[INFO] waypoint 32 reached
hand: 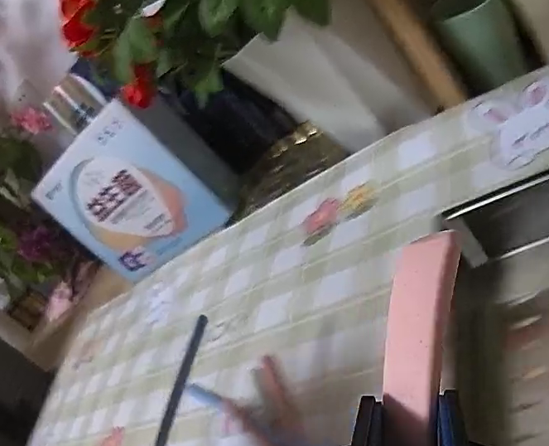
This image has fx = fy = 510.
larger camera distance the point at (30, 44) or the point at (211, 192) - The point at (30, 44)
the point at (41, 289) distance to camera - 52.1 inches
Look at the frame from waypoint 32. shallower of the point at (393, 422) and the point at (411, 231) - The point at (393, 422)
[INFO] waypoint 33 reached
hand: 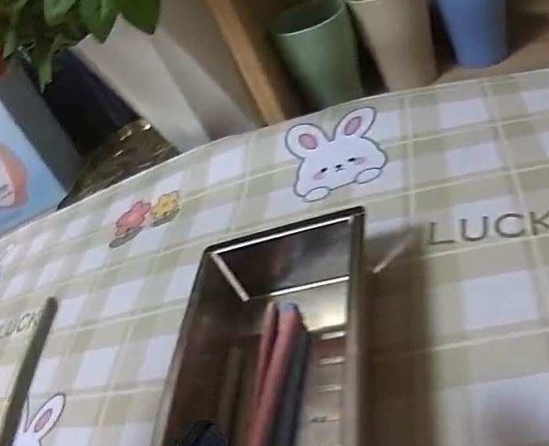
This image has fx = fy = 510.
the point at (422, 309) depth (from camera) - 9.6 inches
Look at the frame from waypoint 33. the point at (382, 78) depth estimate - 18.6 inches
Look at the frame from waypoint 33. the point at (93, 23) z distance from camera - 13.7 inches
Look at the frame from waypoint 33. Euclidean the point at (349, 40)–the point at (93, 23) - 8.6 inches
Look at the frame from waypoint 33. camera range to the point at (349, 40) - 17.1 inches
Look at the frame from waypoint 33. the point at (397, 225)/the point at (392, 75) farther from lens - The point at (392, 75)
